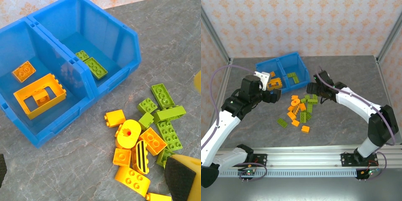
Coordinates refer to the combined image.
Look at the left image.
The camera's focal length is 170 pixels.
[request] Relative to where the hand is now, is the blue bin located at (60, 121) left or right?
[reply] Left
[request] how much further forward from the jaw tips to the blue bin located at (60, 121)
Answer in metres. No need to be exact.
[reply] 0.20m
